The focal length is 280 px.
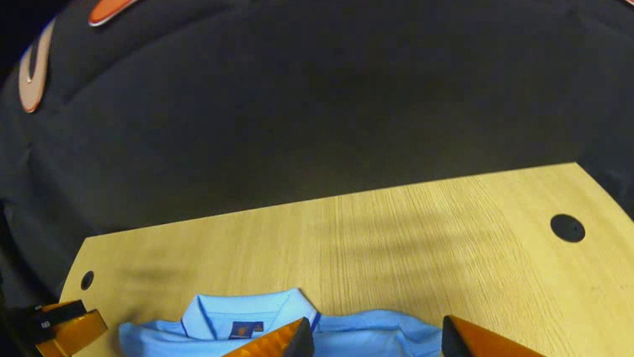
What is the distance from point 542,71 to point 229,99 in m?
0.330

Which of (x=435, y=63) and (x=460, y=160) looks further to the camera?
(x=460, y=160)

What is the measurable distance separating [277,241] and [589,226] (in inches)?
15.49

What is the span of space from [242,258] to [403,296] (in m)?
0.193

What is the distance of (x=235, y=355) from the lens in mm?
96

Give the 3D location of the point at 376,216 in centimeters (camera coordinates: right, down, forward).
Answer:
(7.0, 5.1, 30.6)

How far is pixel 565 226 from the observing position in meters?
0.210

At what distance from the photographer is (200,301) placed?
0.832 feet

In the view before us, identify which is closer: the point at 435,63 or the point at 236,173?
the point at 435,63

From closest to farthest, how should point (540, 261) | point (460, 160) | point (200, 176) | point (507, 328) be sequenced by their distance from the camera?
point (507, 328) < point (540, 261) < point (460, 160) < point (200, 176)

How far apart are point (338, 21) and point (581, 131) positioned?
35.1 cm

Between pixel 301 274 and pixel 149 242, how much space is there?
0.950 feet

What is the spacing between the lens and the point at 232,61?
0.226 metres

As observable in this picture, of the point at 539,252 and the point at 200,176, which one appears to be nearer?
the point at 539,252

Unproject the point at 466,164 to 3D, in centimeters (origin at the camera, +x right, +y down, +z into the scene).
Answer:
(18.7, -2.4, 30.3)

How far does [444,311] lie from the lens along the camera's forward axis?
18.7 cm

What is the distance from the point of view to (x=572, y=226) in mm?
205

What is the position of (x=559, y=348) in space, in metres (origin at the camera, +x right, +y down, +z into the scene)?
(0.197, 0.159, 0.110)

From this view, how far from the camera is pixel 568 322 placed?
12.4 centimetres

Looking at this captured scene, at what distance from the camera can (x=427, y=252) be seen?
246mm

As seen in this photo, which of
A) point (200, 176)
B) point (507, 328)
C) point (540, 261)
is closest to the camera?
point (507, 328)

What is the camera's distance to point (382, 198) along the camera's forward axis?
328 millimetres

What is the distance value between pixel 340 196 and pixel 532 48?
309 mm
